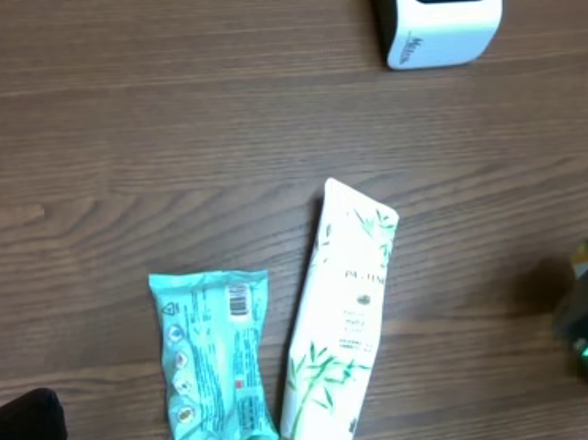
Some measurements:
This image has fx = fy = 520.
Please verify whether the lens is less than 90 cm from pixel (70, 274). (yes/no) Yes
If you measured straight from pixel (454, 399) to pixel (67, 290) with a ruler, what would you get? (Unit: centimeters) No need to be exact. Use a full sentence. A straight line from pixel (454, 399) to pixel (67, 290) would be 30 cm long.
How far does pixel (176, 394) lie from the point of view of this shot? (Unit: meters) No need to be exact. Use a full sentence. From the lens, pixel (176, 394) is about 0.35 m away.
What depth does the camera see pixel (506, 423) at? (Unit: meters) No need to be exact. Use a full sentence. The range from the camera to pixel (506, 423) is 0.39 m.
